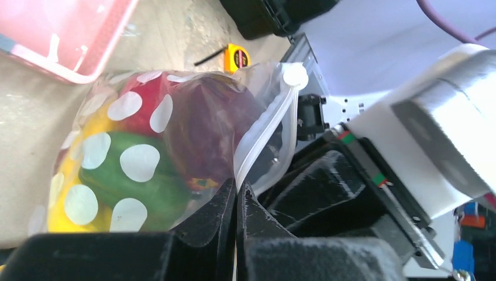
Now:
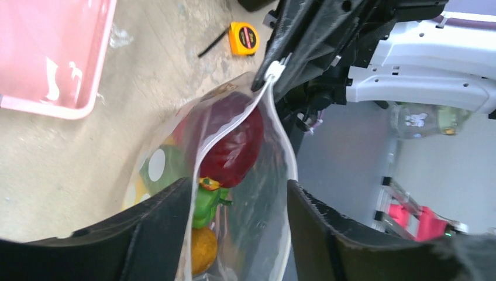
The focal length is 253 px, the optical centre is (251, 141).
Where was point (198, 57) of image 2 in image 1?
[194, 65]
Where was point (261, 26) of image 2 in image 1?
[254, 53]
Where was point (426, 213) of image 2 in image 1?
hidden
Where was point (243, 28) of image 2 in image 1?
[238, 51]
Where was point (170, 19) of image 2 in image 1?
[176, 26]
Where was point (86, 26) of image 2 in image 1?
[101, 11]
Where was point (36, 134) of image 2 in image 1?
[25, 94]
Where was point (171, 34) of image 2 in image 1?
[174, 39]
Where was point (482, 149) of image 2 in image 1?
hidden
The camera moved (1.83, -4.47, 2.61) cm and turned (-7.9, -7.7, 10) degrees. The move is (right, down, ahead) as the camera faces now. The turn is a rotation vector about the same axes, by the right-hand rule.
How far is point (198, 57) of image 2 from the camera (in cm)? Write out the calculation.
In image 1: (194, 65)
Lens distortion: small
Without the rotation = (194, 65) rotated by (7.9, 7.7, -10) degrees = (211, 36)
Disparity in y = 36 - 57 = -21 px
Pixels from centre = 36 - 141 = -105 px
Depth = (focal length * move down - pixels from centre * move ahead) / disparity = (253 * (-4.47) - (-105) * 2.61) / (-21) = (-1130.91 - (-274.05)) / (-21) = -856.86 / (-21) = 40.8 cm
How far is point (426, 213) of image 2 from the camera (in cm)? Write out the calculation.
In image 1: hidden, so can't triangulate
Estimated depth: about 90.3 cm
